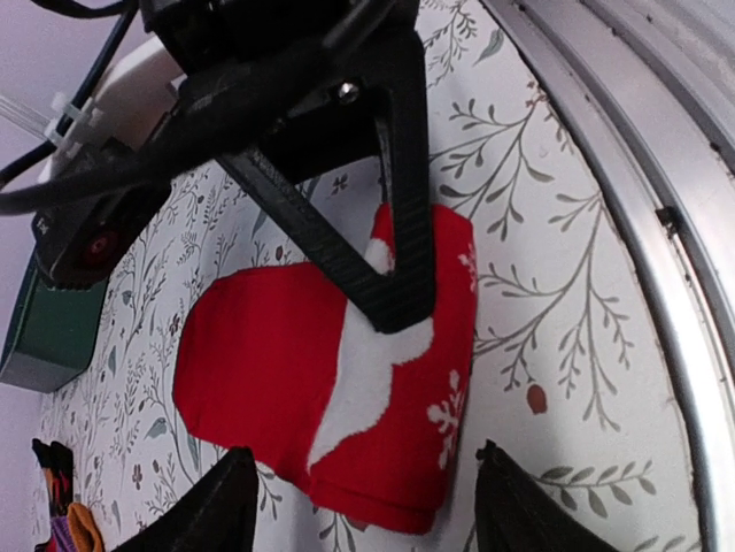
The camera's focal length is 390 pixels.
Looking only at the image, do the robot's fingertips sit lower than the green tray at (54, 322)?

yes

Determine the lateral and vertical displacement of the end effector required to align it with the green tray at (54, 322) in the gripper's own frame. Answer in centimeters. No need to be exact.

left 30; down 8

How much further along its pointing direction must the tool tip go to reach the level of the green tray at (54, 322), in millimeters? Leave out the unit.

179

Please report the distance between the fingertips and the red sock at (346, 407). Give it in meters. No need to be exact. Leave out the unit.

0.02

